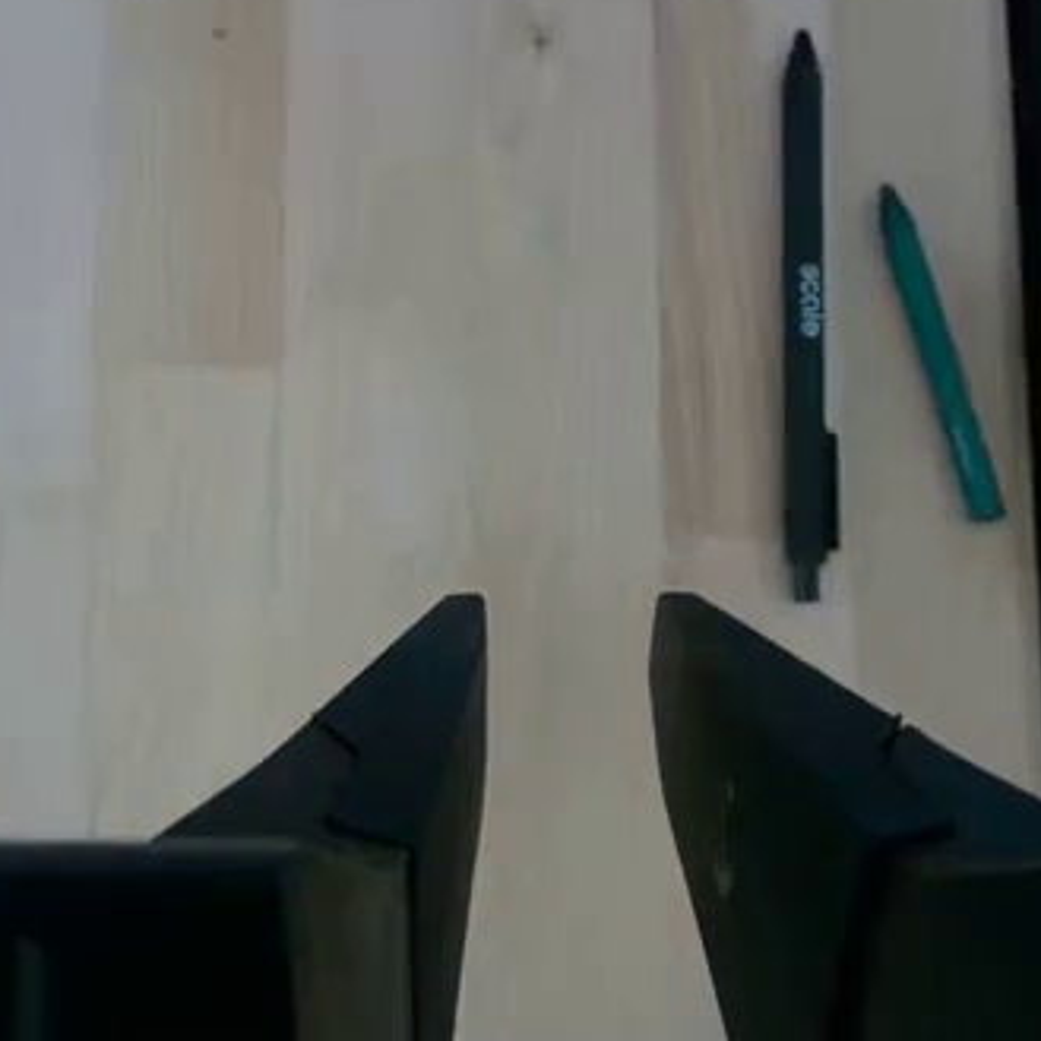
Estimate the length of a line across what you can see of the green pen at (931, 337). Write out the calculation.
True span ≈ 8.9 cm
Edge pixels: (883, 185), (990, 519)
Apparent span = sqrt((990 - 883)^2 + (519 - 185)^2) = 351 px
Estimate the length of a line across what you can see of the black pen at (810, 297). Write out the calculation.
True span ≈ 14.6 cm
Edge pixels: (810, 36), (810, 599)
Apparent span = 599 - 36 = 563 px
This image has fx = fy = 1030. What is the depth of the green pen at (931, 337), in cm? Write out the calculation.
Distance from the camera = focal length * true span / apparent span = 1030 * 8.9 / 351 = 26.1 cm
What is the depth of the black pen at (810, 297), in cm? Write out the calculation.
Distance from the camera = focal length * true span / apparent span = 1030 * 14.6 / 563 = 26.7 cm
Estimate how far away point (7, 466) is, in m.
0.249
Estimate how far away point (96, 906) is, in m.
0.035
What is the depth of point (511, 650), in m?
0.250
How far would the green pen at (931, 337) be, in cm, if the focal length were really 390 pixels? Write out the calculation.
Distance from the camera = focal length * true span / apparent span = 390 * 8.9 / 351 = 9.9 cm
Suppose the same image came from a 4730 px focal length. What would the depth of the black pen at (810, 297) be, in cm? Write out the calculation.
Distance from the camera = focal length * true span / apparent span = 4730 * 14.6 / 563 = 122.7 cm
